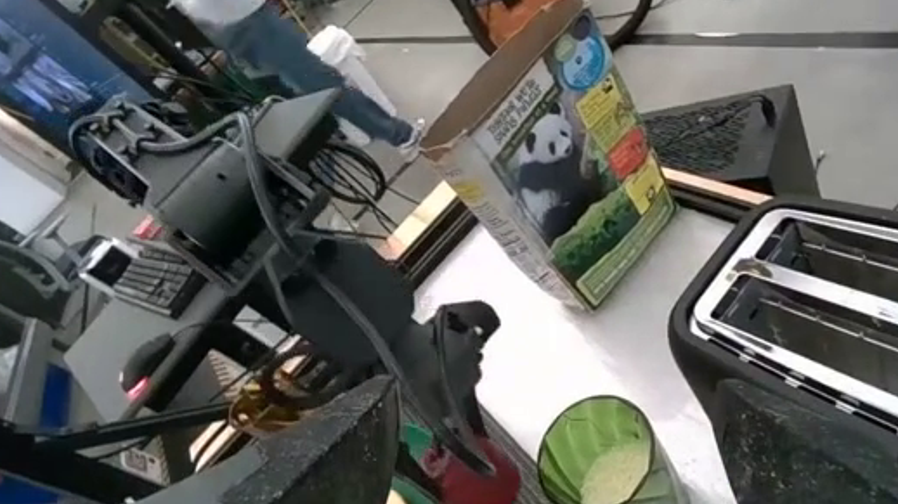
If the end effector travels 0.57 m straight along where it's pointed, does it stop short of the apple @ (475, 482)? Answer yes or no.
No.

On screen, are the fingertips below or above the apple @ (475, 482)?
Above.

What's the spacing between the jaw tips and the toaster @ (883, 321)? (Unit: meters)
0.240 m.

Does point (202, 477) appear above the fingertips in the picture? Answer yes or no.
No.

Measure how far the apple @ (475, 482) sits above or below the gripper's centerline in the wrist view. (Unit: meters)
0.218 m down.

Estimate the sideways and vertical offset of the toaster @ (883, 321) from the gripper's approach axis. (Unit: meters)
0.175 m right; 0.047 m down.

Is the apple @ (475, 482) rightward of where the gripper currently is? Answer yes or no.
No.

